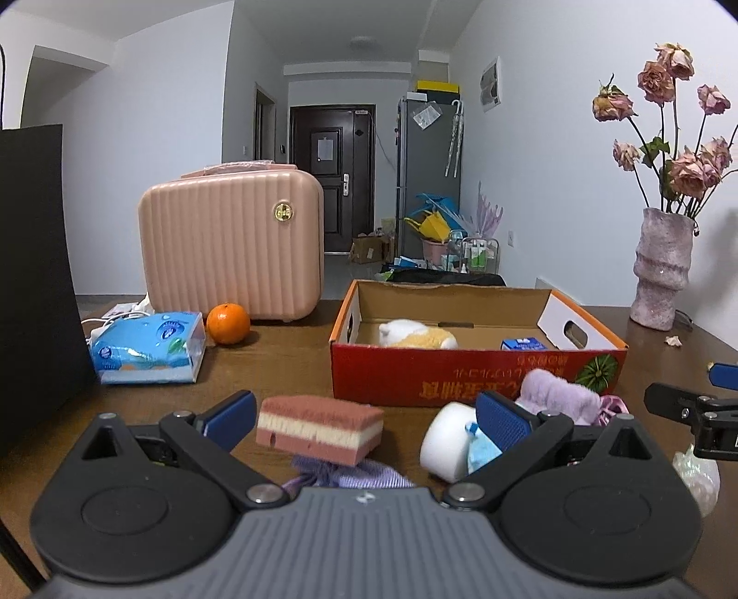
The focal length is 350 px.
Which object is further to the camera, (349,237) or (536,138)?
(349,237)

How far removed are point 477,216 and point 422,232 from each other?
1.591 ft

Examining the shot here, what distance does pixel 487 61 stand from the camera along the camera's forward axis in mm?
1861

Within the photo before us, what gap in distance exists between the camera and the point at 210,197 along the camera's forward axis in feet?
1.481

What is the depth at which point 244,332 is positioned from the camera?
46.1 cm

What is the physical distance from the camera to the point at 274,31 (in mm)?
2591

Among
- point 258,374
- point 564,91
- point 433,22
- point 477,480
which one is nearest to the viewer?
point 477,480

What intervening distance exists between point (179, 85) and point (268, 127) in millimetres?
1527

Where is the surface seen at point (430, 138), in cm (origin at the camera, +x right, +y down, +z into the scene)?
(54.5, -148.4, 271.6)

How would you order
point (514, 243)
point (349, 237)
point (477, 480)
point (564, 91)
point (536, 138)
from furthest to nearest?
point (349, 237), point (514, 243), point (536, 138), point (564, 91), point (477, 480)

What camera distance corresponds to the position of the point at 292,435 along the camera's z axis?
20.3 centimetres

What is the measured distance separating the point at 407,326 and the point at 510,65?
1.985 metres

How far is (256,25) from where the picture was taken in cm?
237.8

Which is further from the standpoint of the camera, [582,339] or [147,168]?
[147,168]

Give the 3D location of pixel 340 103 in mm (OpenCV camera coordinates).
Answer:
(-369, -2769, 4071)

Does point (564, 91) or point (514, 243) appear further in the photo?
point (514, 243)

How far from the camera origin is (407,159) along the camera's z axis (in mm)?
2789

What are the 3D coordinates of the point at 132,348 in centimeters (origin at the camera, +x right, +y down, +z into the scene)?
(-27.0, 4.6, 32.9)

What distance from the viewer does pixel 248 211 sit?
462 mm

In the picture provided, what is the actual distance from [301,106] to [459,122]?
2.496m

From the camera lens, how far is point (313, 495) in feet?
0.192

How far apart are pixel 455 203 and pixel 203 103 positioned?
2331mm

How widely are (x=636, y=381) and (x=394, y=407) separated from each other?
33.9cm
